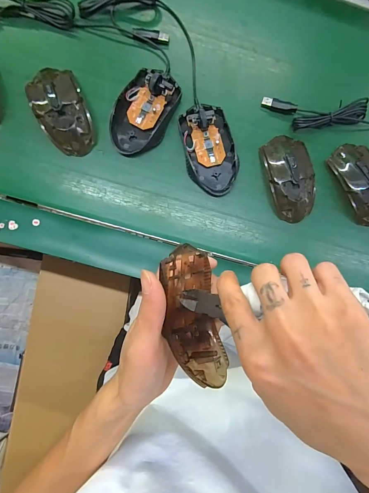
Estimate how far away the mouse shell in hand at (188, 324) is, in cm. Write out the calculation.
Opposite edges: (187, 244), (202, 387)
Physical size ≈ 11.9 cm
Size in pixels = √((202 − 187)² + (387 − 244)²) = 144 px
Focal length ≈ 280 px
Depth = focal length × physical size / size in pixels = 280 × 11.9 / 144 = 23.1 cm
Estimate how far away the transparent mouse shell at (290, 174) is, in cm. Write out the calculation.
Opposite edges: (278, 135), (302, 220)
Physical size ≈ 11.2 cm
Size in pixels = √((302 − 278)² + (220 − 135)²) = 88 px
Depth = focal length × physical size / size in pixels = 280 × 11.2 / 88 = 35.6 cm
